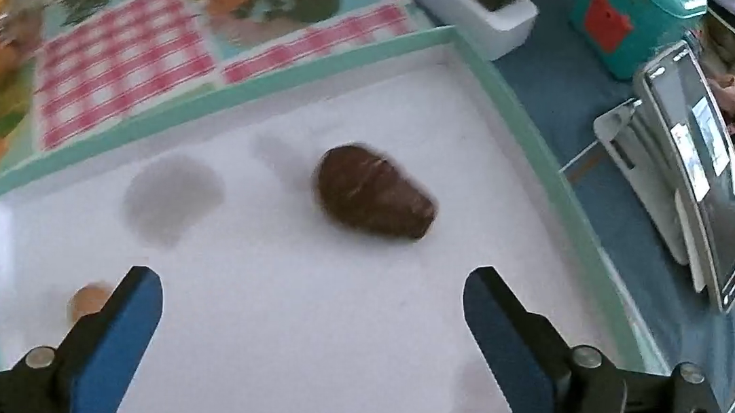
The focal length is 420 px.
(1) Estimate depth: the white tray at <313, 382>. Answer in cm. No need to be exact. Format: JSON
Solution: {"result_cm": 16}
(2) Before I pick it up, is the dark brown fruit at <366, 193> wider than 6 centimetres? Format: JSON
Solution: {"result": false}
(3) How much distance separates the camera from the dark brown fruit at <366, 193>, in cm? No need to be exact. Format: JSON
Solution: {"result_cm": 17}
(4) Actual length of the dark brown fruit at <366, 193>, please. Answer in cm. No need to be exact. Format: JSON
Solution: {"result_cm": 5}
